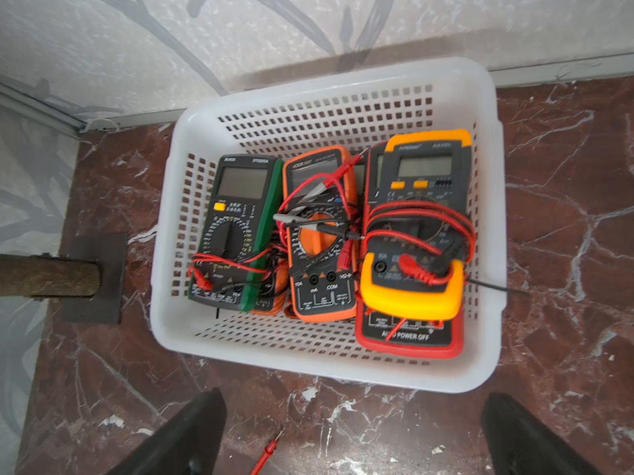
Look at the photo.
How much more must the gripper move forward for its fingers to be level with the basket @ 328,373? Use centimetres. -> 10.6 cm
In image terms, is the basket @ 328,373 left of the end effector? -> yes
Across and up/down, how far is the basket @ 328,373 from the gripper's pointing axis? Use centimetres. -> left by 2.0 cm / down by 11.0 cm
